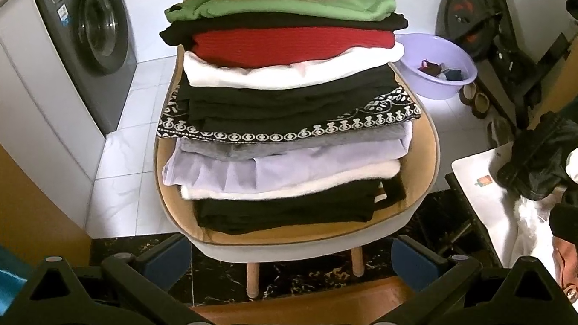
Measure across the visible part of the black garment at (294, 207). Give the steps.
True size: about 40.8 cm
Opposite edges: (196, 217), (404, 197)
Size in pixels = sqrt((404 - 196)^2 + (217 - 197)^2) = 209 px
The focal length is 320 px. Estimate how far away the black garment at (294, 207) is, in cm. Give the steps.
Distance from the camera = focal length * true size / size in pixels = 320 * 40.8 / 209 = 62.5 cm
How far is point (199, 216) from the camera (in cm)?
55.9
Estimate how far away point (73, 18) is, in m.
0.950
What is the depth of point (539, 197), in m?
0.473
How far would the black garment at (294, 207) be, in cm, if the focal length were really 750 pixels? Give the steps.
Distance from the camera = focal length * true size / size in pixels = 750 * 40.8 / 209 = 146.4 cm
